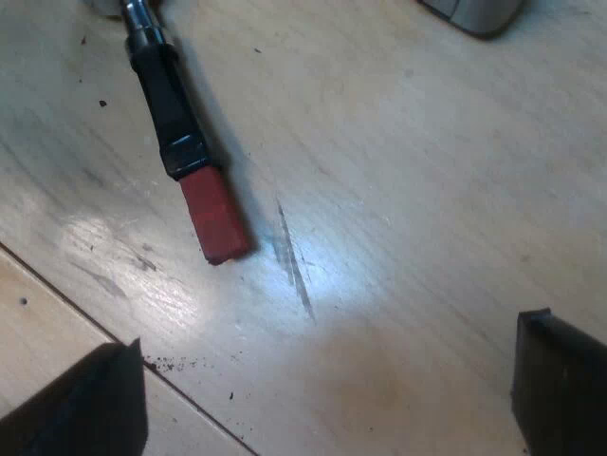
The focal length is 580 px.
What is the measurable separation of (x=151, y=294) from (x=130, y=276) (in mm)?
16

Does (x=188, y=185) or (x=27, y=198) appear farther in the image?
(x=27, y=198)

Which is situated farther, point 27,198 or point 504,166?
point 27,198

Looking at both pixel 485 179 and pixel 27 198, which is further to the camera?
pixel 27 198

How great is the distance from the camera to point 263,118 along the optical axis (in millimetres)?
323

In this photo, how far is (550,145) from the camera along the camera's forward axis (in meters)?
0.303

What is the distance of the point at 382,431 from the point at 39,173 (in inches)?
9.47

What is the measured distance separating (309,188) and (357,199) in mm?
27

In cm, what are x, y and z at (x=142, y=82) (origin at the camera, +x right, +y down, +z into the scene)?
(-8.9, -8.3, 30.8)

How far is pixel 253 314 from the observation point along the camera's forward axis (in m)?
0.315

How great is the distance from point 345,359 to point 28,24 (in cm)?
26.8

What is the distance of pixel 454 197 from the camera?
0.307 m

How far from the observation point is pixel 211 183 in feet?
0.979

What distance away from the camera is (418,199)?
1.016 ft

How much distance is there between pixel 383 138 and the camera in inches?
12.36

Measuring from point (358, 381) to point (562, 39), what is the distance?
0.209 meters

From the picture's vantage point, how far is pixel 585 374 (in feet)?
0.268

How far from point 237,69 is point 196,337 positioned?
151 mm

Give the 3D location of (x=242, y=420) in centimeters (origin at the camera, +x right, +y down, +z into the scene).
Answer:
(-3.7, 9.7, 31.2)

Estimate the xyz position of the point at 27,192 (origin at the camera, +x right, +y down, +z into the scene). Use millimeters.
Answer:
(-164, -27, 337)

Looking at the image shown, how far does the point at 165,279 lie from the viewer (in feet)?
1.059
